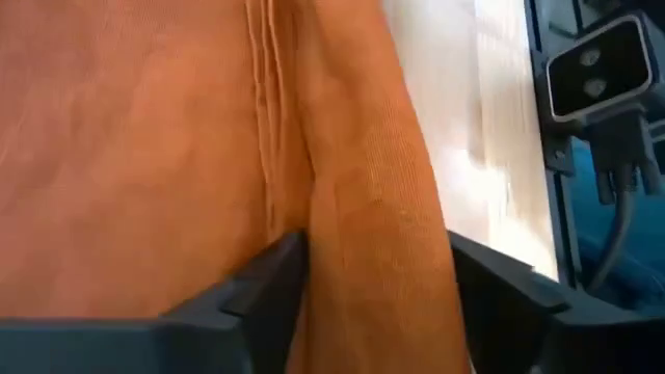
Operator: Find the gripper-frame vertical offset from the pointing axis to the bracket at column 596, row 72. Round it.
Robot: Up: 5 cm
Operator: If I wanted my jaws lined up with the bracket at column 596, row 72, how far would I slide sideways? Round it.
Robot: Right: 12 cm
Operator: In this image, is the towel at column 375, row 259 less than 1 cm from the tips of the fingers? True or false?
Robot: False
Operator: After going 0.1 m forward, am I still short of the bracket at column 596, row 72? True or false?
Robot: False
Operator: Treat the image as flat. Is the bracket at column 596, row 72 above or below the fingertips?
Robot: Above
